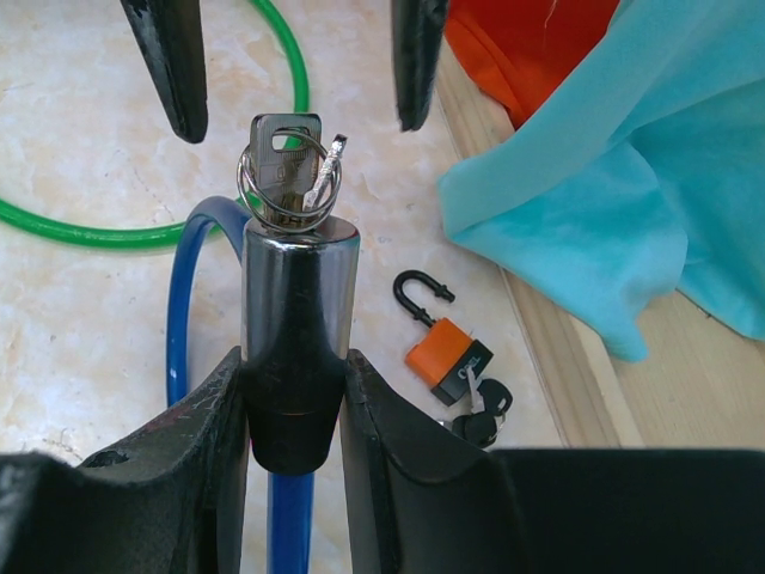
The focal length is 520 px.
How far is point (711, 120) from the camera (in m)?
0.317
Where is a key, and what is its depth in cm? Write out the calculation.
Position in the image: (283, 168)
Edges: (251, 159), (317, 163)
Span in the image = √((317 − 251)² + (163 − 159)²) = 66 px
Real span ≈ 1.3 cm
Distance = focal length × real span ÷ span in the image = 520 × 1.3 ÷ 66 = 10.2 cm
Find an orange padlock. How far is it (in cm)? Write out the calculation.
Position in the image: (450, 358)
Edges: (396, 277), (468, 387)
Span in the image = √((468 − 396)² + (387 − 277)²) = 131 px
Real span ≈ 9.0 cm
Distance = focal length × real span ÷ span in the image = 520 × 9.0 ÷ 131 = 35.7 cm
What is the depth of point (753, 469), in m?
0.034
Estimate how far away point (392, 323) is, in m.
0.358
